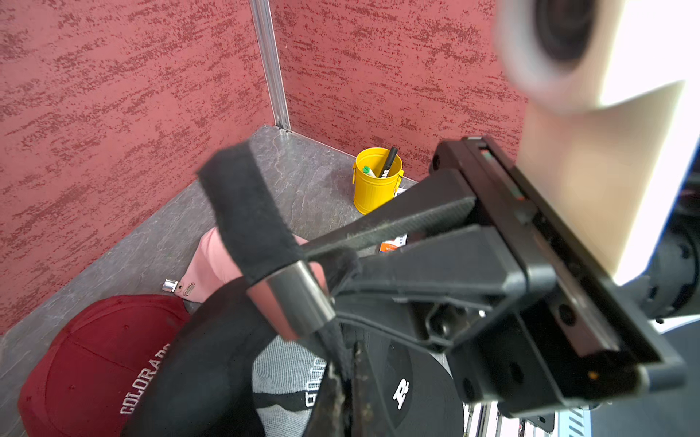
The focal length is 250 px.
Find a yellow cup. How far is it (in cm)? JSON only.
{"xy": [376, 181], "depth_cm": 49.0}
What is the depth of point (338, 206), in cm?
58.8
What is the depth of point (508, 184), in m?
0.100
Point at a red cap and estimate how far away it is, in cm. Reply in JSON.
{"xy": [106, 351], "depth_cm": 29.8}
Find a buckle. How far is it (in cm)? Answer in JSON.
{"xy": [292, 298], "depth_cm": 7.4}
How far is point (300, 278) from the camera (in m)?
0.075
